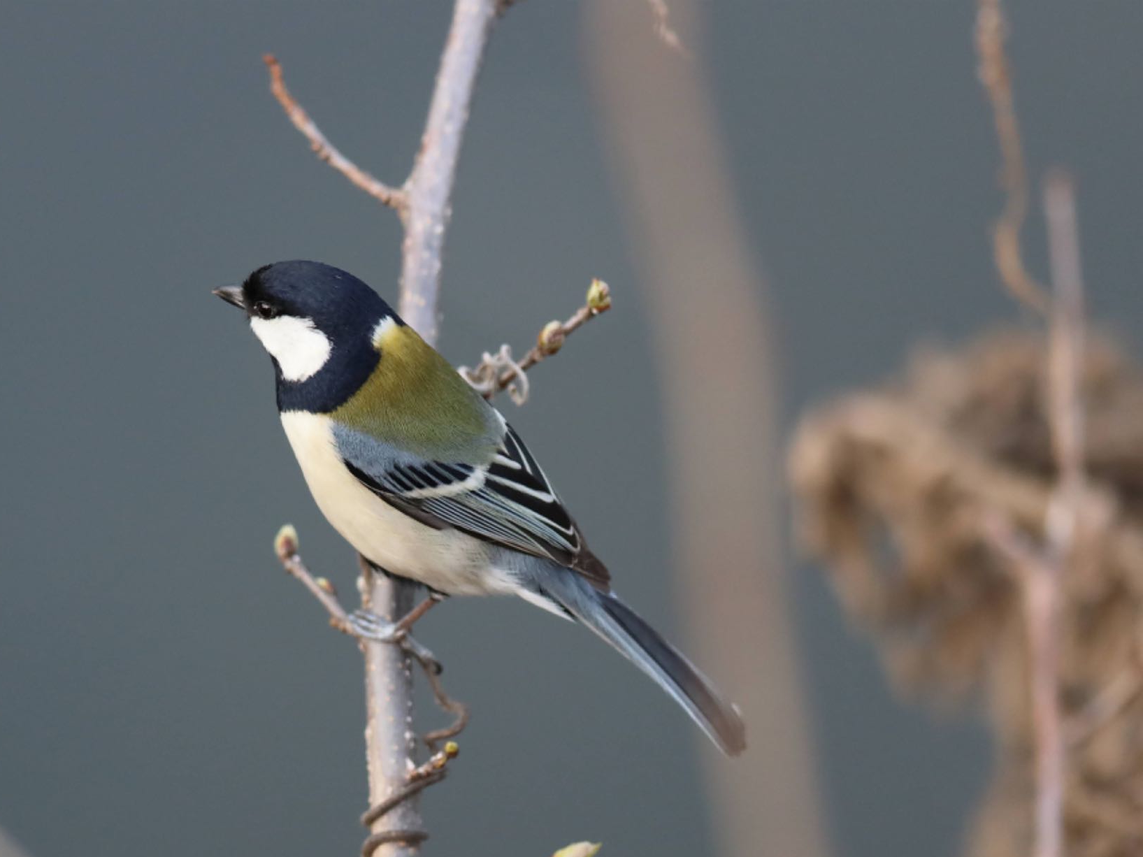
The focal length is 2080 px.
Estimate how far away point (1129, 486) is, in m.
0.441
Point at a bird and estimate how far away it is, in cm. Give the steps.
Location: (437, 471)
Opposite edges: (223, 286), (734, 754)
Size in pixels = √((734 - 223)² + (754 - 286)²) = 693 px
True size ≈ 14.0 cm
Depth = focal length · true size / size in pixels = 2080 · 14.0 / 693 = 42.0 cm
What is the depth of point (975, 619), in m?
0.450
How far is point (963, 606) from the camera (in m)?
0.448
